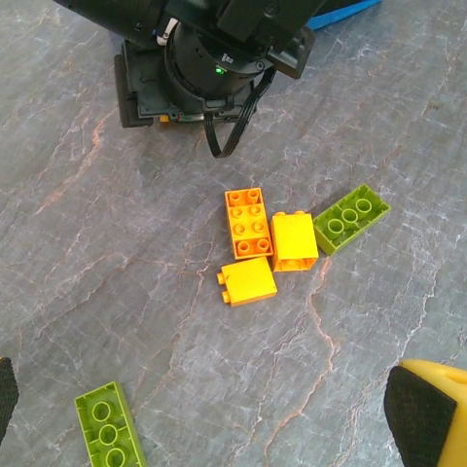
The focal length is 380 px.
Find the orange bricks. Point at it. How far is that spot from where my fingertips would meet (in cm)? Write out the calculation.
Where the fingertips would meet: pixel (200, 376), depth ≈ 9.4 cm
Orange bricks: pixel (247, 221), depth ≈ 32.7 cm
Ahead = object depth − fingertip depth = 32.7 − 9.4 = 23.3 cm
Right of the fingertips ≈ 4.3 cm
Down from the fingertips ≈ -4.6 cm
Total distance = √(ahead² + right² + down²) = √(23.3² + 4.3² + (-4.6)²) = 24.1 cm
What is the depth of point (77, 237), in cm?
35.0
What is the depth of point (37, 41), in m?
0.461
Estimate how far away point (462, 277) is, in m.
0.318
